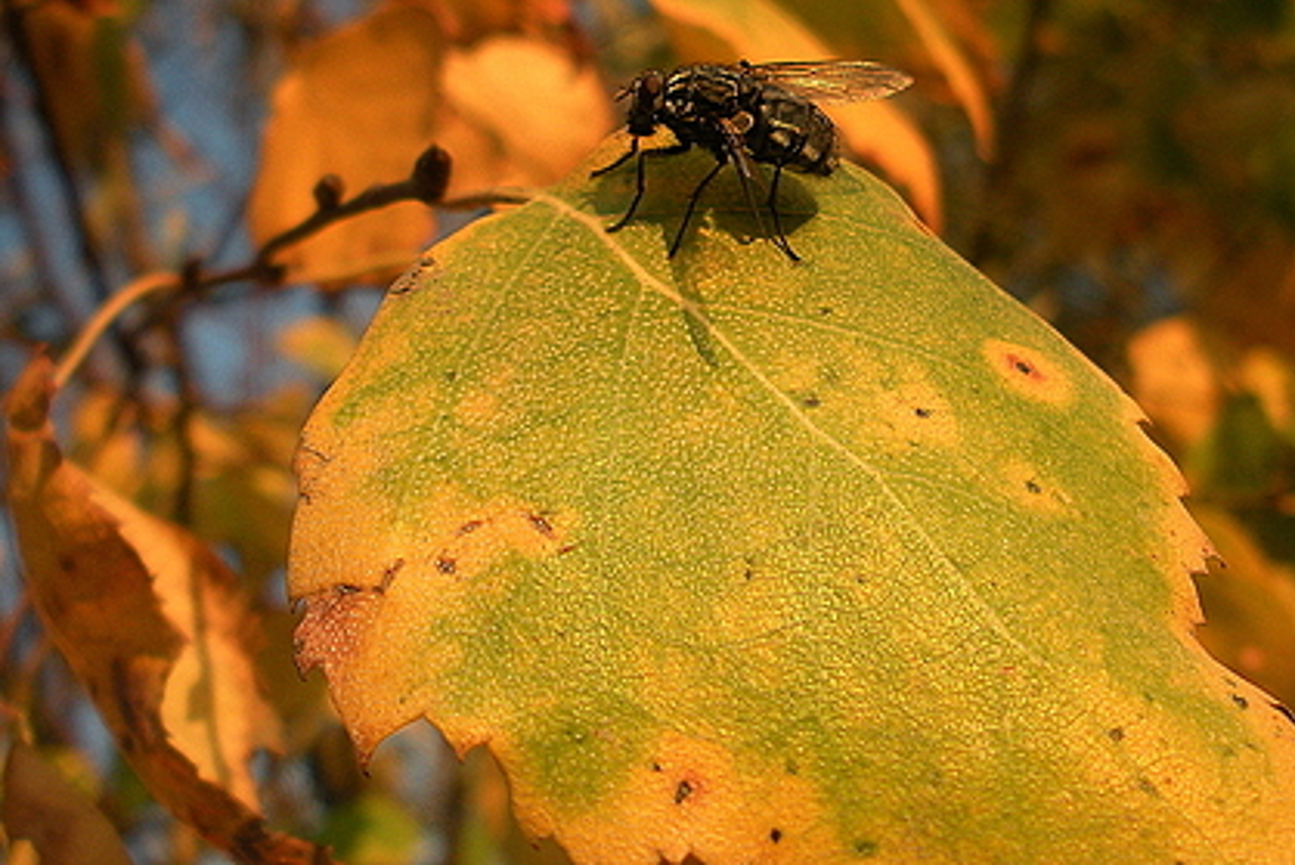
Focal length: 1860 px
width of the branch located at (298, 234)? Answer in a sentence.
Width-wise, the branch located at (298, 234) comes in at 2 millimetres.
